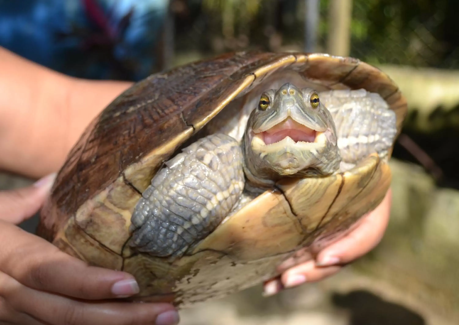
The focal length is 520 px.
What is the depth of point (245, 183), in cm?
26.6
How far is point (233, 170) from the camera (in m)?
0.252
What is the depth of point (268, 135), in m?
0.242
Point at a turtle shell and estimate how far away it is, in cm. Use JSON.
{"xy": [162, 132], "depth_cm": 23.9}
